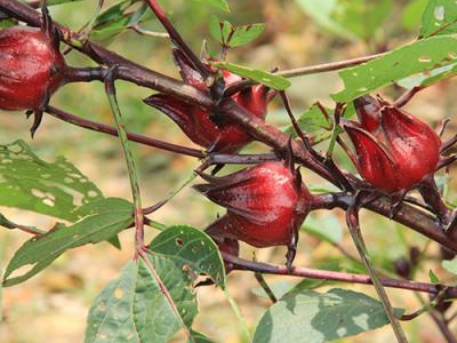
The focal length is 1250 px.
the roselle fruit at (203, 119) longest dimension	4.7 cm
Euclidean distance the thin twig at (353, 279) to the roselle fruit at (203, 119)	8.9 cm
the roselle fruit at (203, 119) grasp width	3.2 cm
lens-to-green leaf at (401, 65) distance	44.3 cm
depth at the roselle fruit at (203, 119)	48.7 cm
